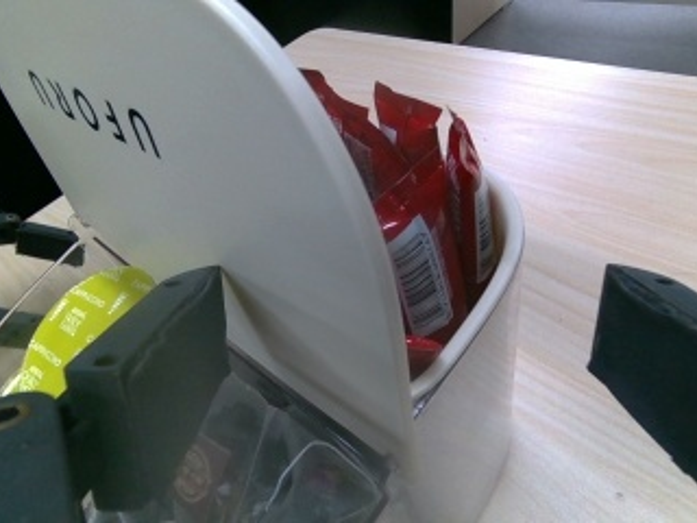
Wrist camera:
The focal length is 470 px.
**ok so the surface at (526, 395) and the surface at (549, 181), which one is further away from the camera in this shot
A. the surface at (526, 395)
B. the surface at (549, 181)**
B. the surface at (549, 181)

**farther from camera: the surface at (369, 443) than the surface at (645, 341)?
A. No
B. Yes**
B. Yes

**Judging by depth only, is the surface at (96, 412) nearer to the viewer than the surface at (693, 153)?
A. Yes
B. No**
A. Yes

**How far off is the surface at (458, 232) from whoever took this picture?
A. 22.7 cm
B. 11.8 cm**
B. 11.8 cm

